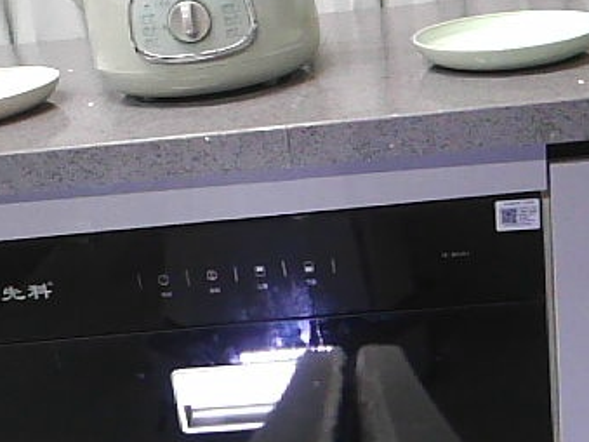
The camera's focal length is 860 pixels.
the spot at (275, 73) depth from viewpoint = 0.88 m
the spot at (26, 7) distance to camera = 1.40 m
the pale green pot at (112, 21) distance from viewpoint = 0.86 m
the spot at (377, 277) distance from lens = 0.82 m
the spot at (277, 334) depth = 0.85 m
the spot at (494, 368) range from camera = 0.84 m
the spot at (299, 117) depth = 0.78 m
